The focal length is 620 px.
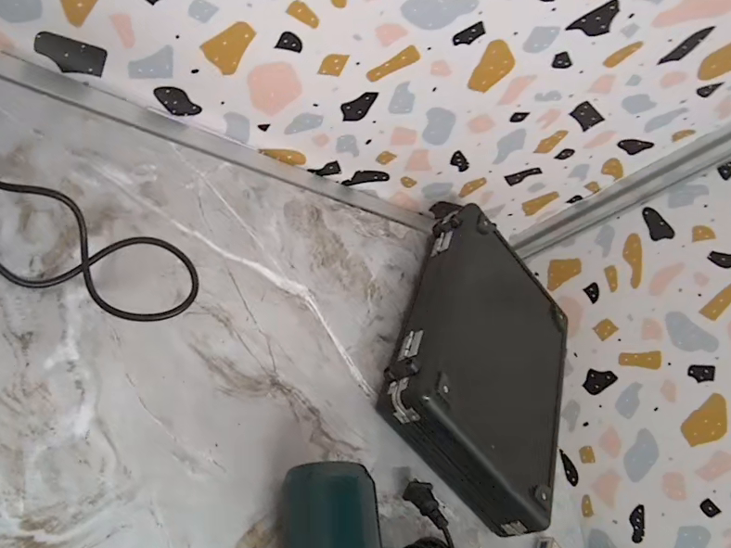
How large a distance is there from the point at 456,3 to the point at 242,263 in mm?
273

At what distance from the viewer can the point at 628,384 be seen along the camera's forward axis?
0.844m

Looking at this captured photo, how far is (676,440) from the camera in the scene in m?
0.800

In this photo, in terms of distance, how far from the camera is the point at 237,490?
0.454 m

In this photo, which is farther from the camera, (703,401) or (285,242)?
(703,401)

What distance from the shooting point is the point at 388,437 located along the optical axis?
59.9 centimetres

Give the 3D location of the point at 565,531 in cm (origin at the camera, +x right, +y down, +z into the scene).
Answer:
(23.1, 29.0, 76.8)

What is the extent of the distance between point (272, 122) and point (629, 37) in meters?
0.343

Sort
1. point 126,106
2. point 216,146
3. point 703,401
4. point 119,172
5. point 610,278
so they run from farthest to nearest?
point 610,278, point 703,401, point 216,146, point 126,106, point 119,172

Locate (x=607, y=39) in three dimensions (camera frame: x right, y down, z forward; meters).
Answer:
(0.217, -0.201, 0.629)

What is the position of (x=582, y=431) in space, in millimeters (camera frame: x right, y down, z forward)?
(280, 200, 871)

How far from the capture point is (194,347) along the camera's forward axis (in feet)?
1.547

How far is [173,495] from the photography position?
0.414 metres

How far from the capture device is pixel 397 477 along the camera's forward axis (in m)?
0.589

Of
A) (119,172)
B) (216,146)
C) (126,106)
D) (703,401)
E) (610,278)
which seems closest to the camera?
(119,172)

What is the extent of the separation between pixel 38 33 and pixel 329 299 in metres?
0.329

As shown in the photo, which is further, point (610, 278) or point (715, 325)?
point (610, 278)

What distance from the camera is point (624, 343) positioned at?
856mm

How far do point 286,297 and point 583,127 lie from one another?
40.2cm

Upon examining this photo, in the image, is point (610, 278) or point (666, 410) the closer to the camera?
point (666, 410)

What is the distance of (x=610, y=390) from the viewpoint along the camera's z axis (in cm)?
85.7

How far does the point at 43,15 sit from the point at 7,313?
0.736 ft

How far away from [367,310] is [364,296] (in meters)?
0.015
